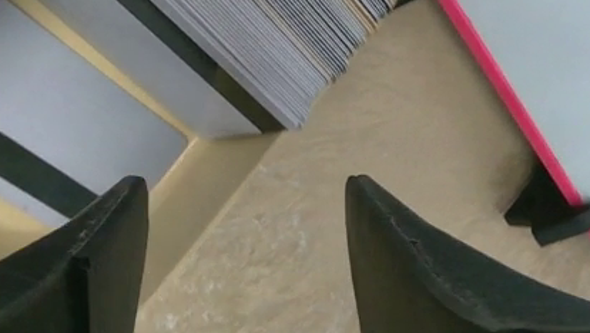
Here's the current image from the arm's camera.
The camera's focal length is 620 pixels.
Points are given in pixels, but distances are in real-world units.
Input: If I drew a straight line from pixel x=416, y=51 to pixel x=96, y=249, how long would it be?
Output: ~19.7 centimetres.
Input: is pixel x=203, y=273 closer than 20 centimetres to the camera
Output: No.
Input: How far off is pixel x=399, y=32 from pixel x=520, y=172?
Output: ~11.2 centimetres.
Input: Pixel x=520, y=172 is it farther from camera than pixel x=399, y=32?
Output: Yes.
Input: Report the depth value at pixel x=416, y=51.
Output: ~26.5 centimetres.
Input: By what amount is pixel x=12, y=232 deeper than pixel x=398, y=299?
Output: ~10.8 centimetres.
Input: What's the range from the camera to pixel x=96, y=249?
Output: ~9.8 centimetres.
